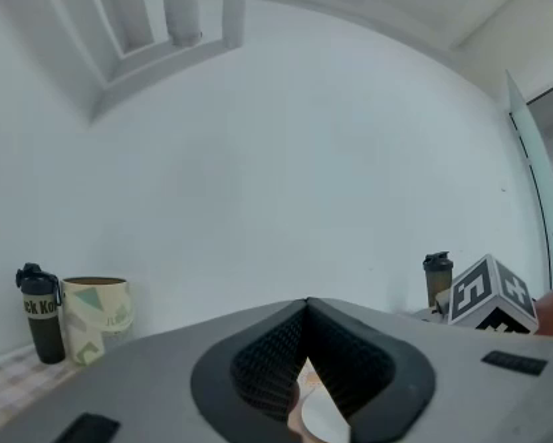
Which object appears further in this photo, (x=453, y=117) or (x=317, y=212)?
(x=453, y=117)

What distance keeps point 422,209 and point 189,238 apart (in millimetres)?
831

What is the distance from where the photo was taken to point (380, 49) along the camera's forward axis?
2.482 feet

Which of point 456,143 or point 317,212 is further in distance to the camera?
point 456,143

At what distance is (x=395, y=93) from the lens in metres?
0.724

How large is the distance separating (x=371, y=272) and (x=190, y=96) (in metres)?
0.841

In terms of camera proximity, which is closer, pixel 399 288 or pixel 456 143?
pixel 399 288

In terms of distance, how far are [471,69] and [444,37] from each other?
439mm

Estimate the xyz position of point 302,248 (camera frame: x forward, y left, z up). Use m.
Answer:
(0.589, -0.075, -0.079)

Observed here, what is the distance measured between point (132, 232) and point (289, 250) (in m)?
0.451

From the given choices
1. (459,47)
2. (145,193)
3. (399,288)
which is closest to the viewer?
(145,193)

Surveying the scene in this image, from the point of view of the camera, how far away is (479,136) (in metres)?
0.822

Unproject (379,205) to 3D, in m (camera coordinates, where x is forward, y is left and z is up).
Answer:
(0.642, -0.359, 0.051)

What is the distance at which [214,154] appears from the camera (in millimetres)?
578

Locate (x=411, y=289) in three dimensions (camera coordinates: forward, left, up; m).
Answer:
(0.629, -0.484, -0.265)

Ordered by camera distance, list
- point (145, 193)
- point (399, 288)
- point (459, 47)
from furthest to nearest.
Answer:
point (459, 47)
point (399, 288)
point (145, 193)

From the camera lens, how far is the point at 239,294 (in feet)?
1.819

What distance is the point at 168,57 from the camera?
581 millimetres

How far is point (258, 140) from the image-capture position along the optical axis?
0.602 metres

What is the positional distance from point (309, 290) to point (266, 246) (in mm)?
180

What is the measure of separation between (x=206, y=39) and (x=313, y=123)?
0.571m

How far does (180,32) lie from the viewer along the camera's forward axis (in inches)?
21.41

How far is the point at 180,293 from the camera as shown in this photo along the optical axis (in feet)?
1.747
